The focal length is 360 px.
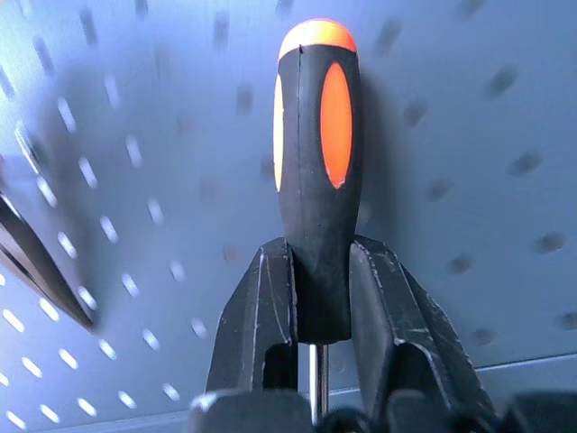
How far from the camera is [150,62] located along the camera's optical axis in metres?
0.114

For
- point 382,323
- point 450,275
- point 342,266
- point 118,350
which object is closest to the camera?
point 382,323

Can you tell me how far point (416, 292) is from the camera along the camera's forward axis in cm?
7.2

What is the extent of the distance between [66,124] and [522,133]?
14.6 cm

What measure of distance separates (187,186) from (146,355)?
7.2cm

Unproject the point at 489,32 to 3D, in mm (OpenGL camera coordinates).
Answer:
(55, 51, -97)

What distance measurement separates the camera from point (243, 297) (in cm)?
7.2

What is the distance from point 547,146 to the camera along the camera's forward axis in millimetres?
100

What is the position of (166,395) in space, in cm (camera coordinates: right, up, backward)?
(-5.0, -7.2, -14.3)

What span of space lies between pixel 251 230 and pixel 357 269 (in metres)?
0.048

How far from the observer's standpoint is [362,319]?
0.243 feet

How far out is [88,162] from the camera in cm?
12.4

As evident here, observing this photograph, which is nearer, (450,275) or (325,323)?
(325,323)

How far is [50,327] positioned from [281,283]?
0.123 metres

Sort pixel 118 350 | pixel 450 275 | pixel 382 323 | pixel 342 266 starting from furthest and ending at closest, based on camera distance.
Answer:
pixel 118 350 > pixel 450 275 > pixel 342 266 > pixel 382 323

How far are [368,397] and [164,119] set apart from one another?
0.100 m

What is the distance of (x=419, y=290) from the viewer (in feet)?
0.238

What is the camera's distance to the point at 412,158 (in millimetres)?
106

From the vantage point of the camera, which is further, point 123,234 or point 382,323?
point 123,234

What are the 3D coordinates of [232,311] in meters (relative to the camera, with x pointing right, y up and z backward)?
(-0.011, -0.019, -0.070)

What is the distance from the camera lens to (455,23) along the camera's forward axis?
97 mm

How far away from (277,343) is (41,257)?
10.9 centimetres

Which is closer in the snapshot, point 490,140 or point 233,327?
point 233,327
